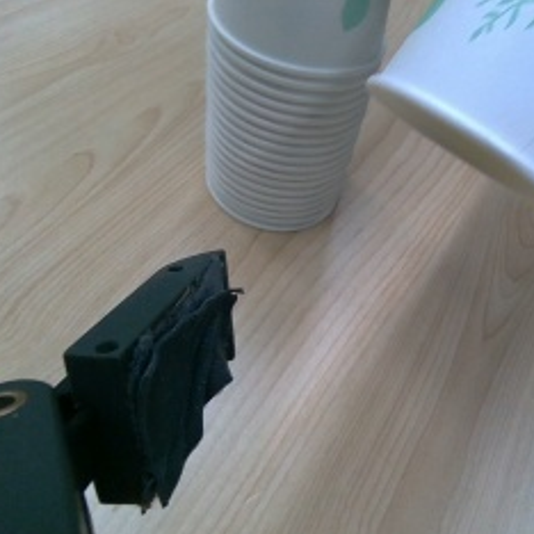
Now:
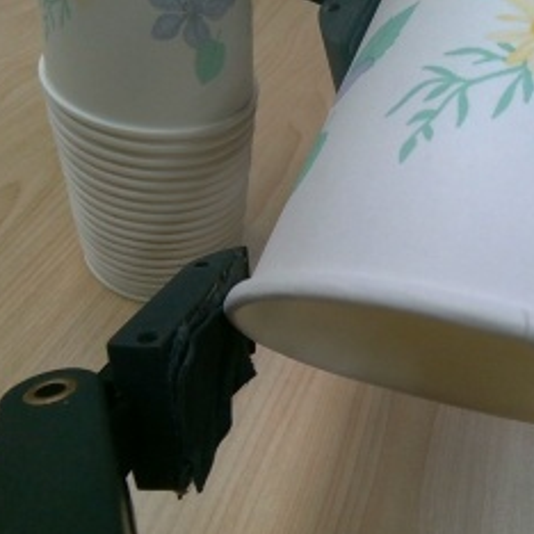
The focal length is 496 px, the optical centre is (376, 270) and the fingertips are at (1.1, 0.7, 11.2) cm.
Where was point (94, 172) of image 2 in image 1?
[235, 98]
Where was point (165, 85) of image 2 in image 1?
[313, 27]
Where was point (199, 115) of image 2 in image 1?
[337, 58]
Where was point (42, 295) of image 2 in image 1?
[169, 204]
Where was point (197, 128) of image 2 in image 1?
[332, 70]
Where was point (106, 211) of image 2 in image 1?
[237, 135]
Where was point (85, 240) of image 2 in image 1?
[212, 162]
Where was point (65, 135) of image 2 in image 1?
[217, 62]
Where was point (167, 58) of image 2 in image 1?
[321, 2]
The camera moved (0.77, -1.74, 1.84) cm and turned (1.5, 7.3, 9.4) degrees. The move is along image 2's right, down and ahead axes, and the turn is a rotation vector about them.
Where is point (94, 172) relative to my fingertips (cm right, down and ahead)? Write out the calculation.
In image 1: (235, 98)
Lens distortion: small
Without the rotation = (235, 98) rotated by (-1.5, -7.3, -9.4) degrees = (139, 136)
Parallax in x = 139 - 94 = 45 px
Pixels from centre = 139 - 376 = -237 px
Depth = (focal length * move right - pixels from centre * move ahead) / parallax = (496 * 0.77 - (-237) * 1.84) / 45 = (381.92 - (-436.08)) / 45 = 818 / 45 = 18.2 cm
Right of the camera = (x - centre x) * depth / focal length = (94 - 376) * 18.2 / 496 = -10.3 cm
Down from the camera = (y - centre y) * depth / focal length = (172 - 270) * 18.2 / 496 = -3.6 cm
From the fingertips = (right, down, depth) - fingertips = (-10.3, -3.6, 18.2) - (1.1, 0.7, 11.2) = (-11.4, -4.3, 7.0) cm
Between the fingers? no
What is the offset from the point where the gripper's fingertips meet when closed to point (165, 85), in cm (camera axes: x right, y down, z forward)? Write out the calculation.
In image 1: (313, 27)
Lens distortion: small
Without the rotation = (313, 27) rotated by (-1.5, -7.3, -9.4) degrees = (210, 55)
Parallax in x = 210 - 165 = 45 px
Pixels from centre = 210 - 376 = -166 px
Depth = (focal length * move right - pixels from centre * move ahead) / parallax = (496 * 0.77 - (-166) * 1.84) / 45 = (381.92 - (-305.44)) / 45 = 687.36 / 45 = 15.3 cm
Right of the camera = (x - centre x) * depth / focal length = (165 - 376) * 15.3 / 496 = -6.5 cm
Down from the camera = (y - centre y) * depth / focal length = (85 - 270) * 15.3 / 496 = -5.7 cm
From the fingertips = (right, down, depth) - fingertips = (-6.5, -5.7, 15.3) - (1.1, 0.7, 11.2) = (-7.6, -6.4, 4.1) cm
Between the fingers? no
